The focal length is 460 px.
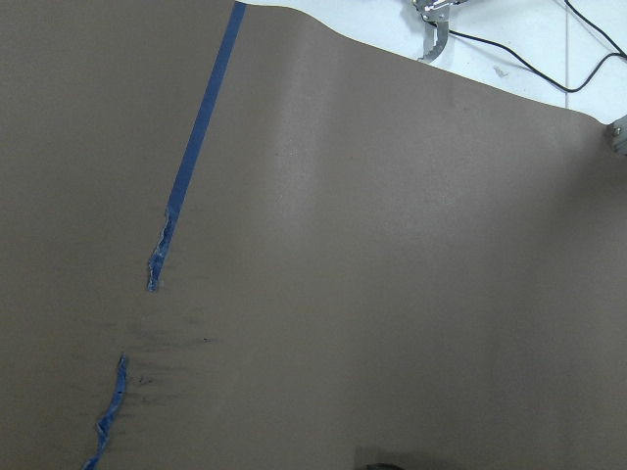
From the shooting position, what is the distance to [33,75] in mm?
334

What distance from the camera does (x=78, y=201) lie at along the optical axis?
31.5 centimetres

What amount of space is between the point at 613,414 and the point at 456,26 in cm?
47.0

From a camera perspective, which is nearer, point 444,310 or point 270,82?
point 444,310

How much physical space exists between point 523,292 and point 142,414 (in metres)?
0.298

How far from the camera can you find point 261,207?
342mm

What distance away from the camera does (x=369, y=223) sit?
358mm

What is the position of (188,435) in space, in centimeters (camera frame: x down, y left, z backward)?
(12.5, 7.9, -28.7)

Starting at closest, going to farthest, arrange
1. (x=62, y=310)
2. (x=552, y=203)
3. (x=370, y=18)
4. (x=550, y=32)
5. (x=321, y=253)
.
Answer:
(x=62, y=310) < (x=321, y=253) < (x=552, y=203) < (x=370, y=18) < (x=550, y=32)

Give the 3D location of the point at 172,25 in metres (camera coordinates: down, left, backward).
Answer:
(-0.173, 0.115, -0.372)

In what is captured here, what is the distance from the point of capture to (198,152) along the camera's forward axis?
0.344 m

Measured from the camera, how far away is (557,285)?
1.243 feet

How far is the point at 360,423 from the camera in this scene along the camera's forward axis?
31.2cm

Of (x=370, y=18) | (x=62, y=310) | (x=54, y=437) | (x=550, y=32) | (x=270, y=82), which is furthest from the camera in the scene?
(x=550, y=32)

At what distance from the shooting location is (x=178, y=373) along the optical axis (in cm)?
29.7

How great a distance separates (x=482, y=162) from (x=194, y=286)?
0.869ft

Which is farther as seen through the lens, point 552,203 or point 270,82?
point 552,203

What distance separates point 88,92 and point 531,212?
371 millimetres

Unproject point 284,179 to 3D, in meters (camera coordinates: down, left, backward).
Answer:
(-0.045, 0.023, -0.353)

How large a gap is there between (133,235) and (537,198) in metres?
0.334

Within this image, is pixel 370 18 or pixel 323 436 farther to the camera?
pixel 370 18

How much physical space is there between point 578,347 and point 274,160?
11.24 inches

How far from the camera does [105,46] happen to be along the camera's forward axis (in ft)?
1.159
